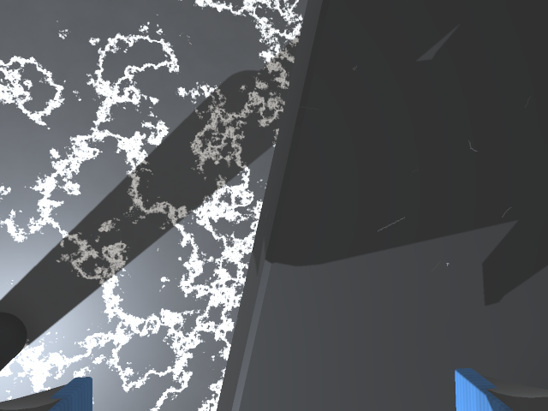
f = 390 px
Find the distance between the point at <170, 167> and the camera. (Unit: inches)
30.2 in
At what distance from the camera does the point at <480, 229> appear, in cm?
15.3 cm
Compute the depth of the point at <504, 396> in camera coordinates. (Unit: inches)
3.8 in
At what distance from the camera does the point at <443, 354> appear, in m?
0.151 m
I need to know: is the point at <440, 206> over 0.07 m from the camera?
Yep
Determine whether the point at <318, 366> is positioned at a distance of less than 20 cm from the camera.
Yep
